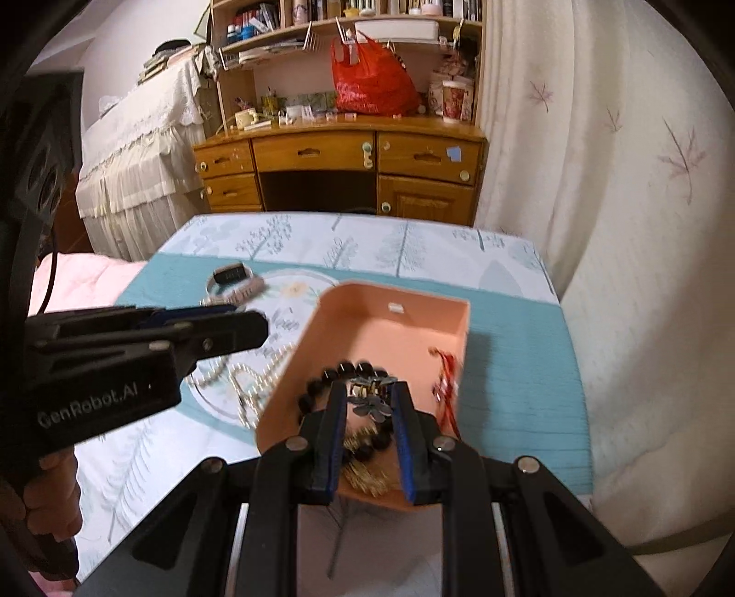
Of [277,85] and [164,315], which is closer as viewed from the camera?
[164,315]

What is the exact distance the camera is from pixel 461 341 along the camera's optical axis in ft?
0.74

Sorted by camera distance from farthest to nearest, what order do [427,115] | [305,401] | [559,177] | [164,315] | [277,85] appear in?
[277,85], [427,115], [559,177], [305,401], [164,315]

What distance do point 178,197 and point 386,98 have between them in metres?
1.03

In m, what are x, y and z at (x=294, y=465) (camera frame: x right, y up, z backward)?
(-0.020, -0.040, -0.066)

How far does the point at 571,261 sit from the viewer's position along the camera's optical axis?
35.7 cm

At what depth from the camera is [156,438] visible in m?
0.20

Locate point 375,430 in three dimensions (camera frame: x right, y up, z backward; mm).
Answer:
(5, -86, -202)

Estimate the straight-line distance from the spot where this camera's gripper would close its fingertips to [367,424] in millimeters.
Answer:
95

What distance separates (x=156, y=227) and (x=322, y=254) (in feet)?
4.57

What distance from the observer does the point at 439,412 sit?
0.21 m

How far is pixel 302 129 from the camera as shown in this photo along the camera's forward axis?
804 mm

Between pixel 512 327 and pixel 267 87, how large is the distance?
1644 millimetres

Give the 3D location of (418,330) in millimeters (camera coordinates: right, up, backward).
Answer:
(49, -14, -278)

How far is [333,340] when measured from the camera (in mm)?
263

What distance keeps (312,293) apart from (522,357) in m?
0.24

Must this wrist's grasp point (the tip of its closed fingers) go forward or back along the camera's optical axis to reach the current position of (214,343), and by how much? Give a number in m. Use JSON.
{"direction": "back", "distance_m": 0.023}

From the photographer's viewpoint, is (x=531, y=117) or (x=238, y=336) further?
(x=531, y=117)

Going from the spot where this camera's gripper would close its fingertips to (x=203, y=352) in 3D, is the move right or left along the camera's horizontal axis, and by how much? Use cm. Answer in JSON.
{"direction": "left", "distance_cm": 6.9}

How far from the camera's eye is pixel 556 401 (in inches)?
8.57

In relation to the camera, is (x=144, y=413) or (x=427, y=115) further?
(x=427, y=115)

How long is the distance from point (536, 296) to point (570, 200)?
0.17 metres

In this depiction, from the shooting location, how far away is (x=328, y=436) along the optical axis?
0.08 m

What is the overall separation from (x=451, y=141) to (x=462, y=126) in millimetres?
156

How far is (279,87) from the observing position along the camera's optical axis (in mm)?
1076

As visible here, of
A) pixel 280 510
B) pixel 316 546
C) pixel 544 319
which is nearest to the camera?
pixel 280 510

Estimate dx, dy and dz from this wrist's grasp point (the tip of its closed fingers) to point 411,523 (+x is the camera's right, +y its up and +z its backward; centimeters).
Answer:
(3.0, -11.3, -3.3)
